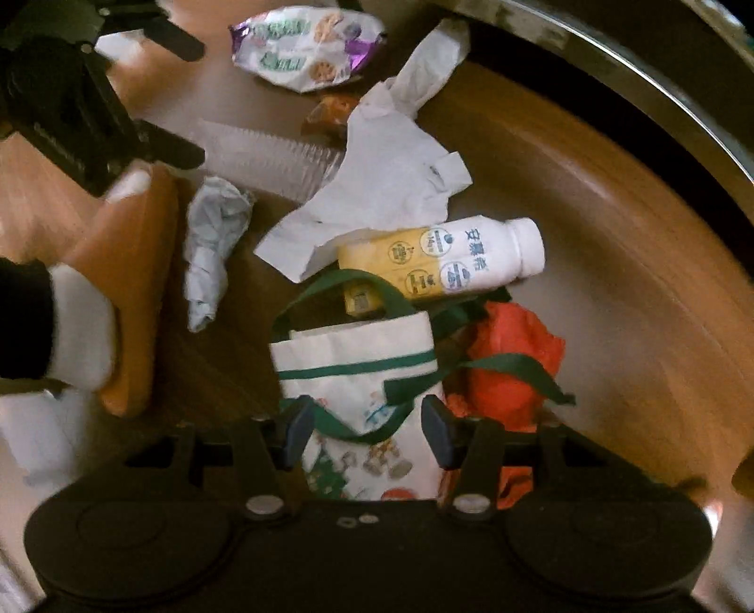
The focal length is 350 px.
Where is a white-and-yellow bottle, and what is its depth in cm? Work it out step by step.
Pixel: (453, 264)
Edges: (435, 226), (449, 294)
Size in the image = √((449 - 435)² + (294 - 226)²) = 69 px
Real size ≈ 4.4 cm
Depth = focal length · real size / size in the image = 350 · 4.4 / 69 = 22.3 cm
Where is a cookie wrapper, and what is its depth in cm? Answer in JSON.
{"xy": [307, 47], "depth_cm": 25.6}
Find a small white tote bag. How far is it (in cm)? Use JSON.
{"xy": [358, 359], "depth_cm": 20.6}
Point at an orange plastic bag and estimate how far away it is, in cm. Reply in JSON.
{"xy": [504, 401], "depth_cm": 19.4}
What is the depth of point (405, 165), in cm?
25.3
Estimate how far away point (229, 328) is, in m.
0.286
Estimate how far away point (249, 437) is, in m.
0.082
